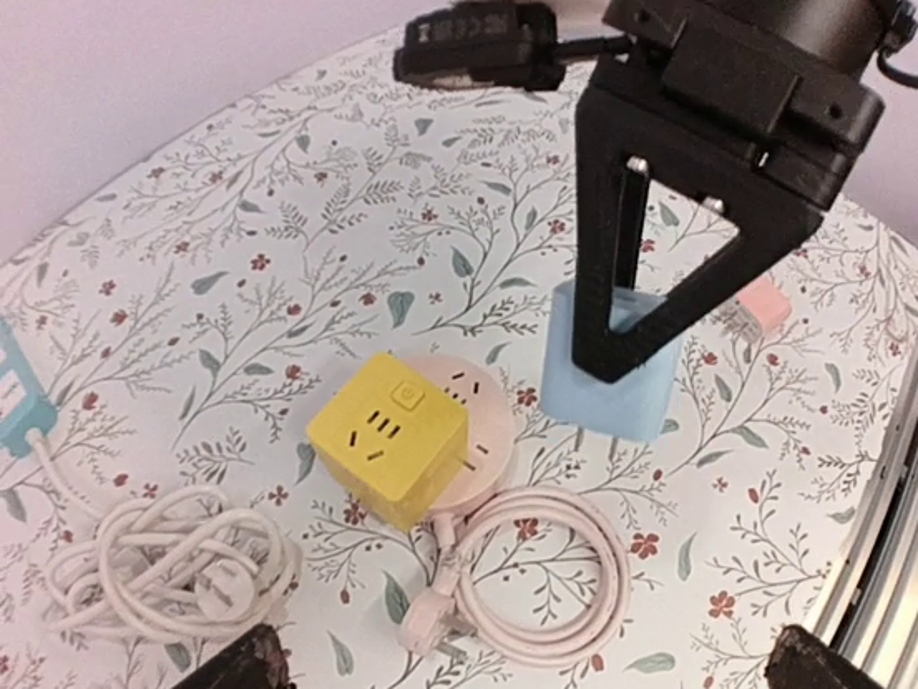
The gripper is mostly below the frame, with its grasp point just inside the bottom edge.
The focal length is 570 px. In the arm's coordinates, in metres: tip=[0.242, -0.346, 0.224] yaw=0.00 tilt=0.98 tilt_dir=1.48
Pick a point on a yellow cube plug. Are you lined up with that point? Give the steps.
Yellow cube plug: pixel (389, 435)
Where the gripper would land if lowered straight down: (475, 678)
Offset right in the image ≈ -0.047 m
Offset up in the image ≈ 0.106 m
Image right, in the arm's axes = (cos(yaw), sin(yaw)) = (cos(0.00), sin(0.00)) = (1.000, 0.000)
Image up, in the arm's axes = (-sin(yaw), cos(yaw)) = (0.000, 1.000)
Move = offset right × image right + offset up × image up = -0.047 × (1.000, 0.000) + 0.106 × (0.000, 1.000) = (-0.047, 0.106) m
Target = tip + move = (0.242, -0.346) + (-0.047, 0.106) = (0.195, -0.240) m
Distance to move = √((-0.047)² + 0.106²) = 0.116 m
Lined up (within 0.02 m)? 0.116 ≥ 0.02, so no
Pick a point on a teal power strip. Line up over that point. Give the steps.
Teal power strip: pixel (35, 405)
Where the gripper would land if lowered straight down: (475, 678)
Offset right in the image ≈ -0.323 m
Offset up in the image ≈ 0.131 m
Image right, in the arm's axes = (cos(yaw), sin(yaw)) = (cos(0.00), sin(0.00)) = (1.000, 0.000)
Image up, in the arm's axes = (-sin(yaw), cos(yaw)) = (0.000, 1.000)
Move = offset right × image right + offset up × image up = -0.323 × (1.000, 0.000) + 0.131 × (0.000, 1.000) = (-0.323, 0.131) m
Target = tip + move = (0.242, -0.346) + (-0.323, 0.131) = (-0.081, -0.215) m
Distance to move = √((-0.323)² + 0.131²) = 0.349 m
Lined up already (within 0.02 m)? 0.349 ≥ 0.02, so no
